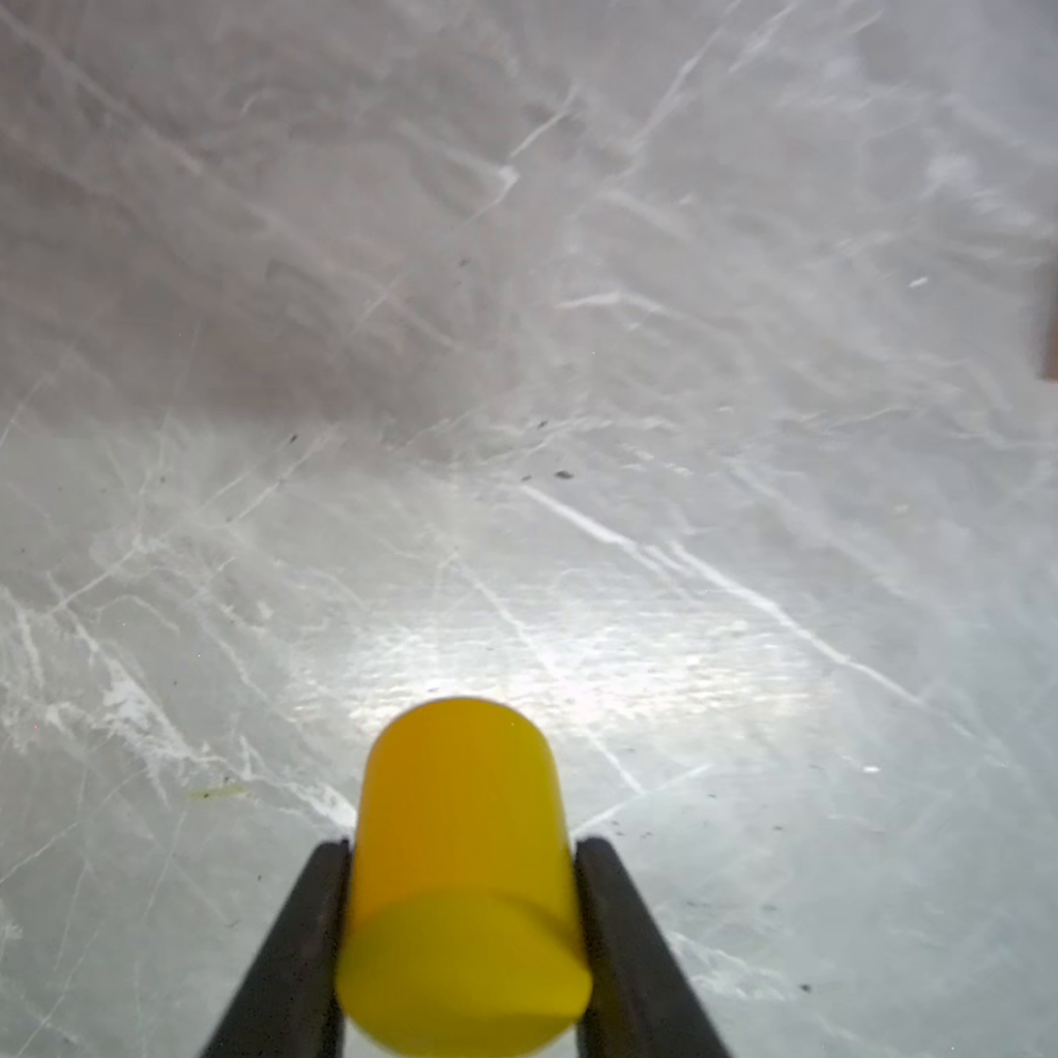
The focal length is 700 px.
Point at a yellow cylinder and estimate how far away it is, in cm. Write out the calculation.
Pixel: (463, 976)
Opposite edges: (347, 899), (570, 864)
Size in the image = sqrt((570 - 347)**2 + (899 - 864)**2) = 226 px
Physical size ~ 2.6 cm
Depth = focal length * physical size / size in the image = 700 * 2.6 / 226 = 8.1 cm
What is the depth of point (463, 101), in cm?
15.1
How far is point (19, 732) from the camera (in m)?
0.176
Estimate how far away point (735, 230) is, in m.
0.160
